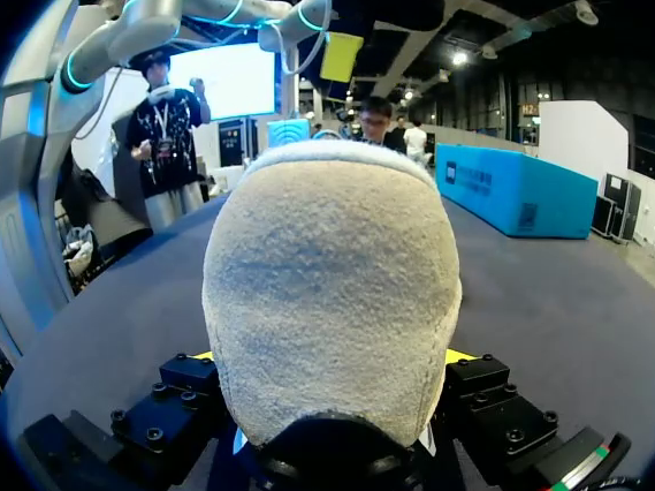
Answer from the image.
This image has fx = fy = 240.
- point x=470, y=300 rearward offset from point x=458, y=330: 3.2 cm
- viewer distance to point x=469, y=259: 25.7 cm
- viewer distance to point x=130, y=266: 26.5 cm
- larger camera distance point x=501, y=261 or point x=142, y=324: point x=501, y=261
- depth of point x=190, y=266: 26.2 cm
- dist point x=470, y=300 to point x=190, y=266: 30.6 cm
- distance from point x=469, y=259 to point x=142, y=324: 35.5 cm
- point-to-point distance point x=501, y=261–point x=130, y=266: 50.5 cm
